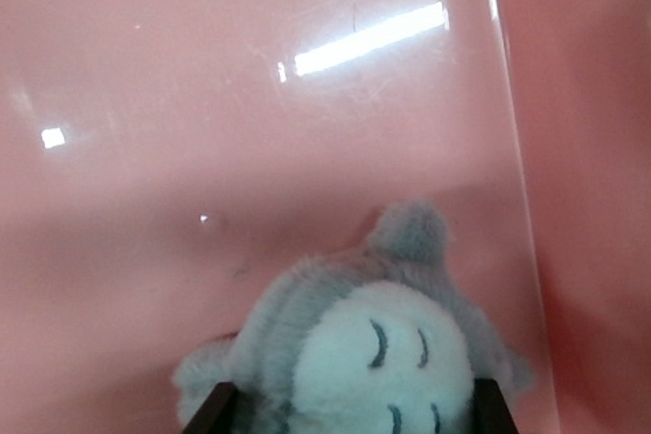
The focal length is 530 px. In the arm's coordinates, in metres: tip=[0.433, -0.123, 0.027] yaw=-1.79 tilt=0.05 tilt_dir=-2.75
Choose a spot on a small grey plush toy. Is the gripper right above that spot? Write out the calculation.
Small grey plush toy: pixel (356, 358)
Spot straight below the gripper: (357, 401)
Error right in the image ≈ 0.001 m
Error up in the image ≈ 0.028 m
Image right, in the arm's axes = (cos(yaw), sin(yaw)) = (cos(-1.79), sin(-1.79)) = (-0.217, -0.976)
Image up, in the arm's axes = (-sin(yaw), cos(yaw)) = (0.976, -0.217)
Move = error right * image right + error up * image up = 0.001 * (-0.217, -0.976) + 0.028 * (0.976, -0.217) = (0.027, -0.007) m
Target = tip + move = (0.433, -0.123) + (0.027, -0.007) = (0.460, -0.130) m
Length of the move = sqrt(0.027^2 + (-0.007)^2) = 0.028 m
Lined up (within 0.02 m)? 0.028 >= 0.02, so no
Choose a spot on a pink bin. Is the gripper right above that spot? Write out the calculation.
Pink bin: pixel (208, 71)
Spot straight below the gripper: (357, 401)
Error right in the image ≈ -0.049 m
Error up in the image ≈ 0.103 m
Image right, in the arm's axes = (cos(yaw), sin(yaw)) = (cos(-1.79), sin(-1.79)) = (-0.217, -0.976)
Image up, in the arm's axes = (-sin(yaw), cos(yaw)) = (0.976, -0.217)
Move = error right * image right + error up * image up = -0.049 * (-0.217, -0.976) + 0.103 * (0.976, -0.217) = (0.111, 0.025) m
Target = tip + move = (0.433, -0.123) + (0.111, 0.025) = (0.544, -0.098) m
Length of the move = sqrt(0.111^2 + 0.025^2) = 0.114 m
Lined up (within 0.02 m)? 0.114 >= 0.02, so no
